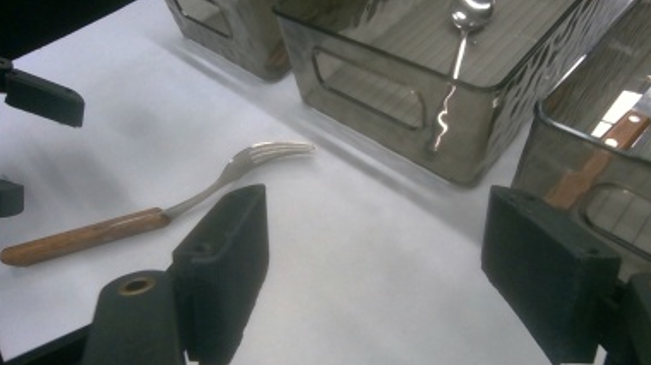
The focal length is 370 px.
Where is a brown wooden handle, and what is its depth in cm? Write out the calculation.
Location: (55, 245)
Endpoints: (2, 260), (166, 216)
Size in pixels = sqrt((166 - 2)^2 + (260 - 216)^2) = 170 px
Physical size ≈ 9.9 cm
Distance from the camera = focal length * physical size / size in pixels = 370 * 9.9 / 170 = 21.5 cm
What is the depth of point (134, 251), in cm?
23.0
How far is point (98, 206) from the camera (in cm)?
25.6
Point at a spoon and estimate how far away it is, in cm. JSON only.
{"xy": [471, 5], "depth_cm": 30.4}
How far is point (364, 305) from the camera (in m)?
0.191
